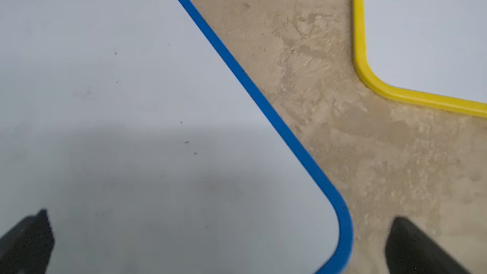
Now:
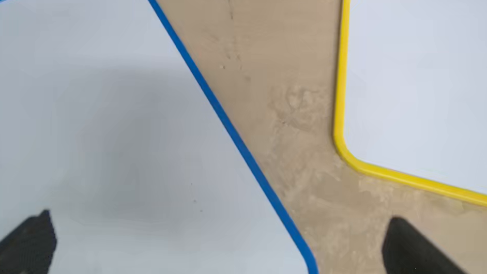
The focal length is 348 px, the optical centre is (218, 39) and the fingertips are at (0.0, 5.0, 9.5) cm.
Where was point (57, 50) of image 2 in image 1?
out of view
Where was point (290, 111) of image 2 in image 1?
[300, 38]
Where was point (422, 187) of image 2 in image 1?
[469, 111]
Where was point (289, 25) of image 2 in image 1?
out of view
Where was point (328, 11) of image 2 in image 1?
out of view
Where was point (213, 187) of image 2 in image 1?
[210, 126]
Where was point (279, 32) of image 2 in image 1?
out of view
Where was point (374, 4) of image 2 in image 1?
out of view
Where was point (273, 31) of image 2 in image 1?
out of view
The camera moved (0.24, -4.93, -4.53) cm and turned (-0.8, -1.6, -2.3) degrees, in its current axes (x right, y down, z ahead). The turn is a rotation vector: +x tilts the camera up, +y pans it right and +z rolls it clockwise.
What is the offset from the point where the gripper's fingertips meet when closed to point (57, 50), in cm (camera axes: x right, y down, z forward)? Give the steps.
Same point in image 1: out of view, so can't triangulate
Estimated depth ≈ 27.1 cm
Right of the camera = (x - centre x) × depth / focal length = (57 - 218) × 27.1 / 348 = -12.5 cm
Down from the camera = (y - centre y) × depth / focal length = (50 - 39) × 27.1 / 348 = 0.9 cm
Offset = (right, down, depth) - fingertips = (-12.5, 0.9, 27.1) - (0.0, 5.0, 9.5) = (-12.5, -4.1, 17.6) cm
Would the fingertips close on that exact spot? no
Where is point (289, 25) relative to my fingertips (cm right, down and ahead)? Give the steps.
Same point in image 1: out of view, so can't triangulate
Estimated depth ≈ 28.7 cm
Right of the camera = (x - centre x) × depth / focal length = (289 - 218) × 28.7 / 348 = 5.9 cm
Down from the camera = (y - centre y) × depth / focal length = (25 - 39) × 28.7 / 348 = -1.2 cm
Offset = (right, down, depth) - fingertips = (5.9, -1.2, 28.7) - (0.0, 5.0, 9.5) = (5.9, -6.2, 19.2) cm
Would the fingertips close on that exact spot? no
